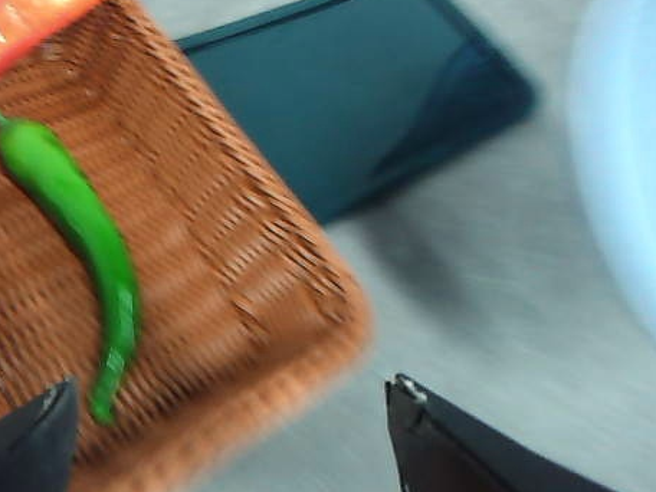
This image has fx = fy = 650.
- Figure out the distance from the fingertips to the pepper at pixel (75, 232).
- 21.8 cm
